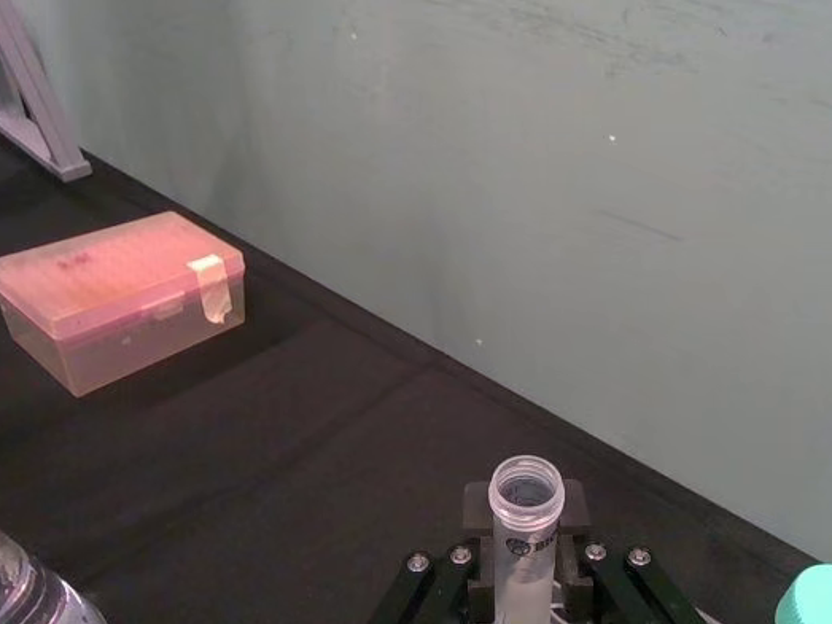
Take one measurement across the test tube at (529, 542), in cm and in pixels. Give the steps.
True span ~ 1.4 cm
Opposite edges: (495, 542), (555, 542)
Apparent span = 555 - 495 = 60 px
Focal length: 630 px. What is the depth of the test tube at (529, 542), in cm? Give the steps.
Depth = focal length * true span / apparent span = 630 * 1.4 / 60 = 14.7 cm
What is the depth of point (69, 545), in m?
0.28
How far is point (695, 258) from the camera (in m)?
0.67
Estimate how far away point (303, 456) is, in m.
0.34
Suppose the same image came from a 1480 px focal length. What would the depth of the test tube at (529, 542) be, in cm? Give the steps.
Depth = focal length * true span / apparent span = 1480 * 1.4 / 60 = 34.5 cm
